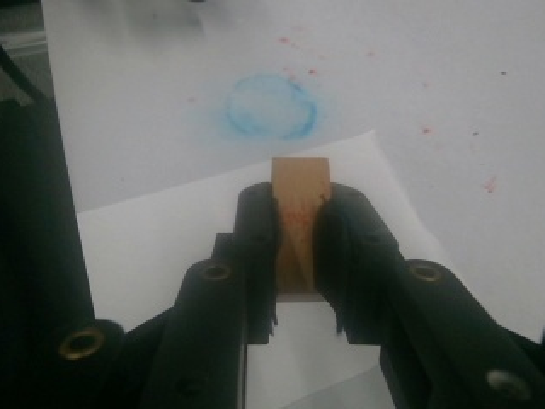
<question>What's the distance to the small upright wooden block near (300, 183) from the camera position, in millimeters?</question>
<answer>113 millimeters</answer>
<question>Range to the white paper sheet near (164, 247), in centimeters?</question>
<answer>16.1 centimeters</answer>
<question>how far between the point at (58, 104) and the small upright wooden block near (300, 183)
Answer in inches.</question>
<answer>5.9 inches</answer>
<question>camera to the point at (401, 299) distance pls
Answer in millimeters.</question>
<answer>69 millimeters</answer>
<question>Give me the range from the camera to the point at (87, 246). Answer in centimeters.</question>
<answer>15.8 centimeters</answer>
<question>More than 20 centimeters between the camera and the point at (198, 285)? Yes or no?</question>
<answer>no</answer>
